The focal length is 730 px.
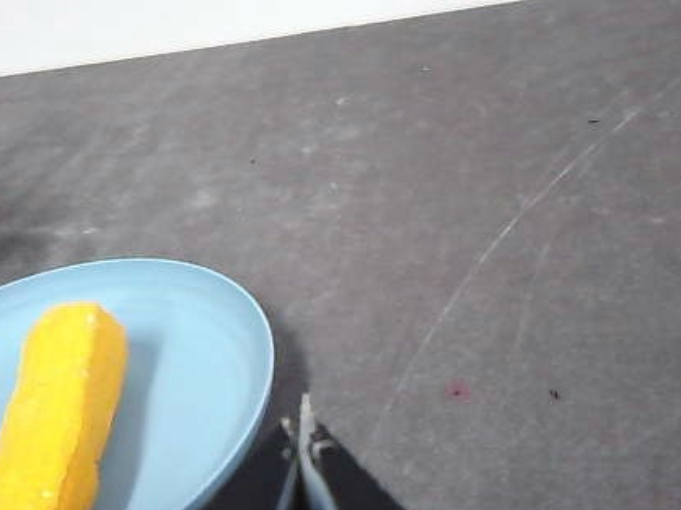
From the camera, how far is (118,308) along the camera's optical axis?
366 mm

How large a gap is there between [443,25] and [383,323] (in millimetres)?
423

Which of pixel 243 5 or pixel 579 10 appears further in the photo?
pixel 243 5

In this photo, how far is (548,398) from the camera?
283 millimetres

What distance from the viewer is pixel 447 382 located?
0.30 m

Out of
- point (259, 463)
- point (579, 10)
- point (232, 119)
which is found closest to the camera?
point (259, 463)

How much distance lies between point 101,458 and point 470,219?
0.734 ft

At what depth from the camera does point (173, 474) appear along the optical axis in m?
0.27

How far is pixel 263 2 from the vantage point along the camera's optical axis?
2.383ft

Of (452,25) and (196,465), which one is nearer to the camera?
(196,465)

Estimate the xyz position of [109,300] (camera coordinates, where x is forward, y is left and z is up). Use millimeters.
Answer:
(369, 118, -23)

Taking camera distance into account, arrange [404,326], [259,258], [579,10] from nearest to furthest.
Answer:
[404,326], [259,258], [579,10]

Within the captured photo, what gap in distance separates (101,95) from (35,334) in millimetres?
423

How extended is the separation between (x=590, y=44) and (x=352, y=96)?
18.3 cm

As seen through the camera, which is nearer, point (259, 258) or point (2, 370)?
point (2, 370)

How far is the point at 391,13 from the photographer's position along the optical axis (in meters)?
0.72

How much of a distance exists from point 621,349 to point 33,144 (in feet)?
1.60

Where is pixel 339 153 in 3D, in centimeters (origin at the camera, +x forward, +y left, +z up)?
(49.3, 0.1, 6.7)

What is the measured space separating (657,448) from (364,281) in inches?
6.16

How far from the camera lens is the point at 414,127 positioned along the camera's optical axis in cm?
50.8

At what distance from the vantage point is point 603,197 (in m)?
0.40

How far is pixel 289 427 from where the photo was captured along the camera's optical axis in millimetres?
123

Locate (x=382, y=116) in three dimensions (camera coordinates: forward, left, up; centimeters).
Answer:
(53.4, -2.9, 9.9)
